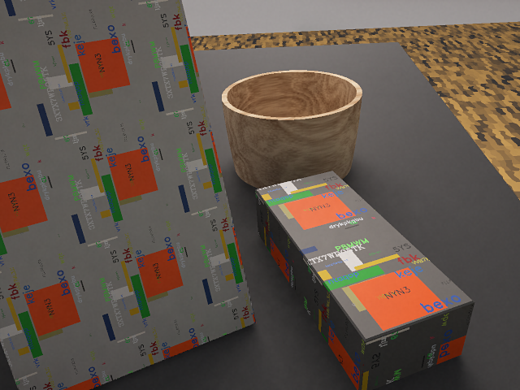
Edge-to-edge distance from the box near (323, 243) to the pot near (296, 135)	3.3 cm
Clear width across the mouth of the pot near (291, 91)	10.9 cm
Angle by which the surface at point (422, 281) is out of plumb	90°
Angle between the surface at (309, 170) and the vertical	6°
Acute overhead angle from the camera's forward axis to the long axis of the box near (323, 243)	19°
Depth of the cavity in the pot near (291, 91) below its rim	6.4 cm
